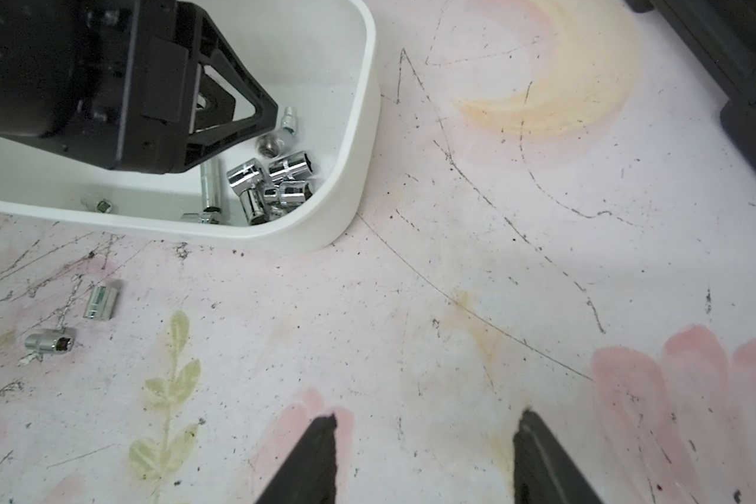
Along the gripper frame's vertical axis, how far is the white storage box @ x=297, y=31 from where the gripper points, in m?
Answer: It's 0.066 m up in the gripper's frame.
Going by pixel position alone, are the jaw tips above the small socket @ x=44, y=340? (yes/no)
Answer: No.
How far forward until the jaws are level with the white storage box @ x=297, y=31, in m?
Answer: 0.247 m or so.
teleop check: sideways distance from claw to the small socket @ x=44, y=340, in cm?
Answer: That's 23.9 cm left.
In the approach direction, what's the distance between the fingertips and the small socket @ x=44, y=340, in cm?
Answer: 12.6 cm along the approach axis.
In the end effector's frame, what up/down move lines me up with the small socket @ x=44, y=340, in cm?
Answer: Move 9.4 cm down.
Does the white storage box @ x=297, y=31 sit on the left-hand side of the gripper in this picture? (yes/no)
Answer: Yes
